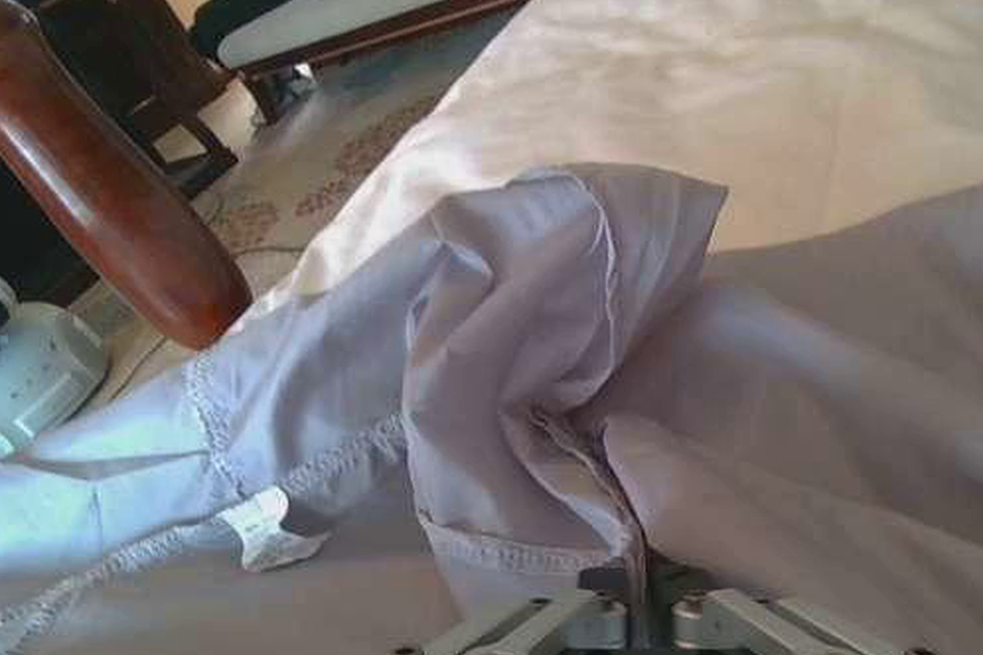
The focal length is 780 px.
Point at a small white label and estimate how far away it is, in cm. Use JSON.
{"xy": [267, 545], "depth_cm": 28.2}
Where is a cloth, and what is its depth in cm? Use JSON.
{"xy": [938, 419], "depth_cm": 22.8}
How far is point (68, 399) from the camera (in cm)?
202.1
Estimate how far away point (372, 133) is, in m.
2.94
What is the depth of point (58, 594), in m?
0.28
